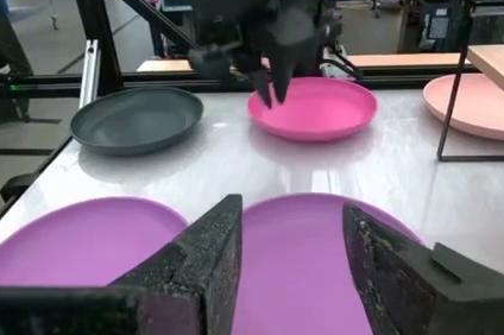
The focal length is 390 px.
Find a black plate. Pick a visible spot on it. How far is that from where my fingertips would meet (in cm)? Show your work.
Where the fingertips would meet: pixel (288, 208), depth ≈ 10.9 cm
Black plate: pixel (136, 121), depth ≈ 60.7 cm
Forward = object depth − fingertip depth = 60.7 − 10.9 = 49.8 cm
Right of the fingertips ≈ -19.1 cm
Down from the fingertips ≈ -5.2 cm
Straight-line distance = √(forward² + right² + down²) = √(49.8² + (-19.1)² + (-5.2)²) = 53.6 cm
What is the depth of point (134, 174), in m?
0.489
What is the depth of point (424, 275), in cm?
6.3
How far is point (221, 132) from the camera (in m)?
0.569
